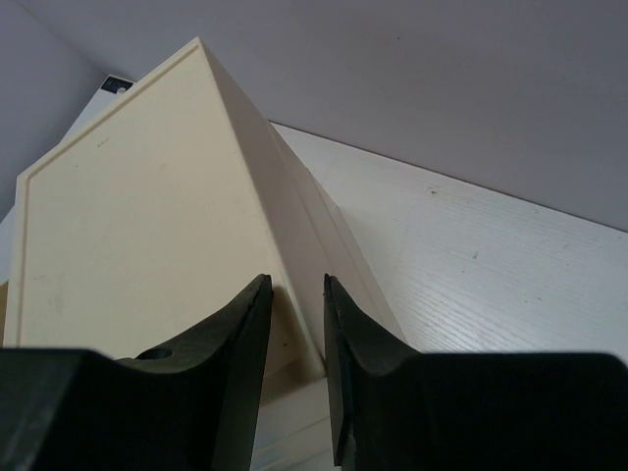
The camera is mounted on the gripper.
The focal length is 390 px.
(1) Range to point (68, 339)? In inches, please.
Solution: about 7.5 inches
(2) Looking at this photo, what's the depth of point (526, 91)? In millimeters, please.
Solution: about 243 millimeters
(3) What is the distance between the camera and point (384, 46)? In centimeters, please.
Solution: about 28.1 centimeters
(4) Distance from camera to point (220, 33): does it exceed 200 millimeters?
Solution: yep
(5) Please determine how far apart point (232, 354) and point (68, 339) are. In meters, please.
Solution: about 0.157 meters
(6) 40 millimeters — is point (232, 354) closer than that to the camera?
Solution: nope
